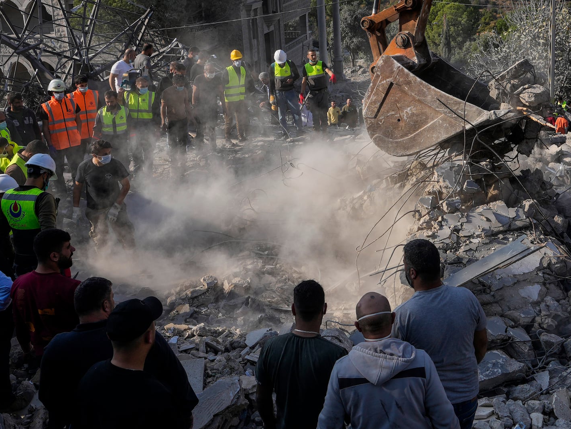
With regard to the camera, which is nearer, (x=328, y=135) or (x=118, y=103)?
(x=118, y=103)

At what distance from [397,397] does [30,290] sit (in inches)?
101

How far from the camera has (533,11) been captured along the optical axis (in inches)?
874

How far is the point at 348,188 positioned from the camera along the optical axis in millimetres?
7904

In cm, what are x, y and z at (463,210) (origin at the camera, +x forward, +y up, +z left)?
(603, 4, -206)

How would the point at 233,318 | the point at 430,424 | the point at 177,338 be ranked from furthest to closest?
the point at 233,318
the point at 177,338
the point at 430,424

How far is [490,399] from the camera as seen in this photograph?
375 centimetres

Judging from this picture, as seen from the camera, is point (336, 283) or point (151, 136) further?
point (151, 136)

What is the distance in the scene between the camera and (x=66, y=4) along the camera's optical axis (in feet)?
66.4

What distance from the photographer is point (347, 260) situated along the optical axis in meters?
6.82

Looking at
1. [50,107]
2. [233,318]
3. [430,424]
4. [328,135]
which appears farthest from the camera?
[328,135]

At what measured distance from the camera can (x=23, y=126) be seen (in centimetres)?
760

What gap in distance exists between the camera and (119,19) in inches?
785

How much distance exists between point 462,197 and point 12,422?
15.9ft

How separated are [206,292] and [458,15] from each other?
34299 mm

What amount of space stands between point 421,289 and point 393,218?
3850mm

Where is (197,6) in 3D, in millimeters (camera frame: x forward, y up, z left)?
(20878, 8208, 3489)

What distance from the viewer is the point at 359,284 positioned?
5836 mm

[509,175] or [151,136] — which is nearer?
[509,175]

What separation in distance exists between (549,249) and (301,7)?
98.3 feet

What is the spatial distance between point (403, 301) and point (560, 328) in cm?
141

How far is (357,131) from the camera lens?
1118 cm

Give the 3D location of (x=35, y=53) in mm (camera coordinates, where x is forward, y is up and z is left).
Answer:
(12112, 3655, 5699)
